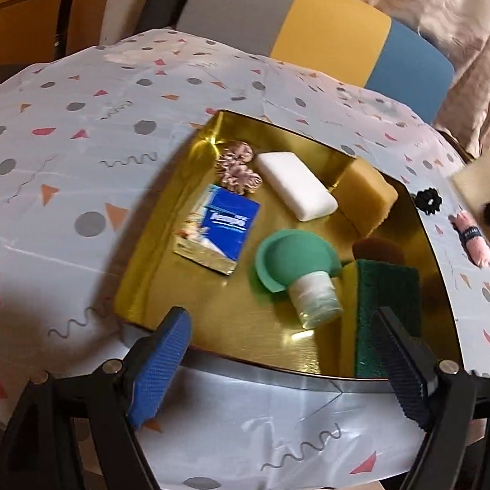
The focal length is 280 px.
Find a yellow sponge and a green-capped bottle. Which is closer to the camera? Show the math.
Yellow sponge: pixel (365, 196), depth ≈ 31.5 cm
Green-capped bottle: pixel (300, 275), depth ≈ 21.7 cm
Compare the depths: 21.7 < 31.5
Closer: green-capped bottle
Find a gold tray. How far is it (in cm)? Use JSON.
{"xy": [242, 324], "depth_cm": 20.5}
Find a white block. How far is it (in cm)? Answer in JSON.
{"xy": [294, 184], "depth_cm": 30.2}
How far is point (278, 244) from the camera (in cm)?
23.8
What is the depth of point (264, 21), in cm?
78.6
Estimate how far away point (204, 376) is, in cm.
16.9
